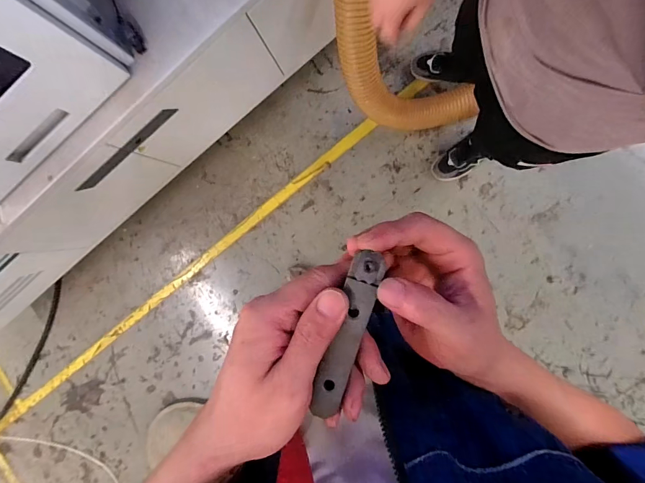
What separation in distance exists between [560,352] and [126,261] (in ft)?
5.98

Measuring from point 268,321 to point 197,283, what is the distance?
55.73 inches

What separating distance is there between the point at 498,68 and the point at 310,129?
3.155 ft

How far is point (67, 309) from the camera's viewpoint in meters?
1.58

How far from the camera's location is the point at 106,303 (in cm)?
159.2

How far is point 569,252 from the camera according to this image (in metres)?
1.29

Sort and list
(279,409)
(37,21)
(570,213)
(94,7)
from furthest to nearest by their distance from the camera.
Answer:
(570,213), (94,7), (37,21), (279,409)

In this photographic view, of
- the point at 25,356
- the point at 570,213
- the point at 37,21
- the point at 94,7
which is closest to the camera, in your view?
the point at 37,21

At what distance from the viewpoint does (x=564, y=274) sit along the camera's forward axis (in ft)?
4.29

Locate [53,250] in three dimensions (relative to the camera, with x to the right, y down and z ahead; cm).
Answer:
(-97.9, 3.3, 127.1)

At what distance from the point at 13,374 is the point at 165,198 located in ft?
3.76

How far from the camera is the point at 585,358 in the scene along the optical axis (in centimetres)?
130.9

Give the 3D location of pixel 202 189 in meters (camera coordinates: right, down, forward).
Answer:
(-0.508, -0.222, 1.477)

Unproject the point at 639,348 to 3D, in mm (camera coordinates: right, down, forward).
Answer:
(1158, 391, 1273)

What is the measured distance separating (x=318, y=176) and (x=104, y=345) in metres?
1.23

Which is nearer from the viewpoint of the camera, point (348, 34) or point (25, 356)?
point (348, 34)

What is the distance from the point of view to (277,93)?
141.8 cm

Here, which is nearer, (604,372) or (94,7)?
(94,7)

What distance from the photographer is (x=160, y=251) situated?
5.089ft

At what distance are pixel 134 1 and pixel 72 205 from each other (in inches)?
26.05

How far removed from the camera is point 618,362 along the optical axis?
1.29 metres

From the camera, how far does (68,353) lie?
1.64m

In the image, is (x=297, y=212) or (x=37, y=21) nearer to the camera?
(x=37, y=21)
